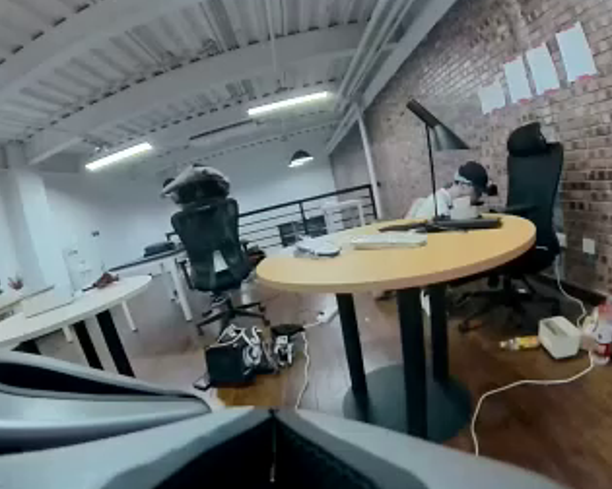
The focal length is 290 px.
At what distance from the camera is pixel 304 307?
2717mm

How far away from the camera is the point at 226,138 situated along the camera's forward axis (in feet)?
17.472

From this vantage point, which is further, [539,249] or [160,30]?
[160,30]

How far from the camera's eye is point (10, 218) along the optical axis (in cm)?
321.1

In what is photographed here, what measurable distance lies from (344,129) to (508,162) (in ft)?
13.494

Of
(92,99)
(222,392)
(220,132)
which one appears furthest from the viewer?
(220,132)

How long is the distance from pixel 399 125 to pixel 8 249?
6.118 meters

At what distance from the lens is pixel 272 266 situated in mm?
1044

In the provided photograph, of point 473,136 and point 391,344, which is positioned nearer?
point 391,344

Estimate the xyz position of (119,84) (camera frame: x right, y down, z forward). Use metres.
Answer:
(-2.359, -2.136, 3.144)

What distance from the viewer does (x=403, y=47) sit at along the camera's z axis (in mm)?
3312

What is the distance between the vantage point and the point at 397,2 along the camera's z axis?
2.389 metres

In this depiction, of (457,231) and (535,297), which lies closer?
(457,231)

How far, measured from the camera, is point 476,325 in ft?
5.723

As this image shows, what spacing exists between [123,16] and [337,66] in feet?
11.261

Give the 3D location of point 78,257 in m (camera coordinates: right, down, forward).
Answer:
(-3.925, 0.166, 4.235)

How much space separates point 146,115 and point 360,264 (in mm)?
4913

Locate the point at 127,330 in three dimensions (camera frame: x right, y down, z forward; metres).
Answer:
(-2.155, 1.034, 3.075)

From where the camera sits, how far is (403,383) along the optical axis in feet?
4.586

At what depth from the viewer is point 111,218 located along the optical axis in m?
5.196

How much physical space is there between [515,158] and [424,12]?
2101mm

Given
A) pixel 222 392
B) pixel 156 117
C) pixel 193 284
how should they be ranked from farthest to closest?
pixel 156 117 → pixel 193 284 → pixel 222 392

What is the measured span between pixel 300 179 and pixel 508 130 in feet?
13.008
